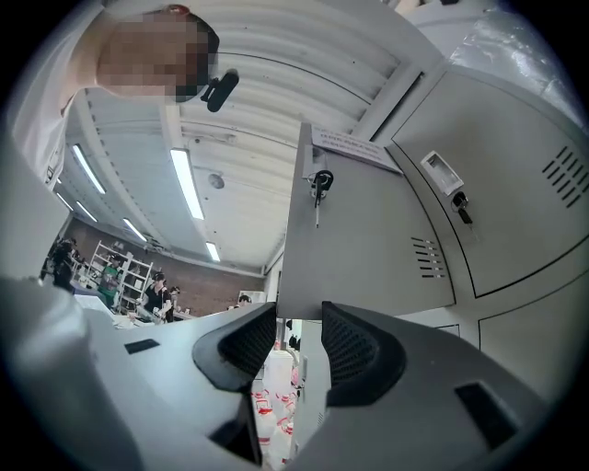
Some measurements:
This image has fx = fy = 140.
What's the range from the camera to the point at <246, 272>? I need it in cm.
Approx. 449.3 cm
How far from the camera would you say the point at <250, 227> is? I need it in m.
Approx. 2.751 m
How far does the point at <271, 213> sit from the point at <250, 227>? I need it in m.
Approx. 0.681 m
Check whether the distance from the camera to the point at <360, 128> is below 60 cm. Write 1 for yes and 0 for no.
0
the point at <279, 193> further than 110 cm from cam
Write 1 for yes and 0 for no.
1
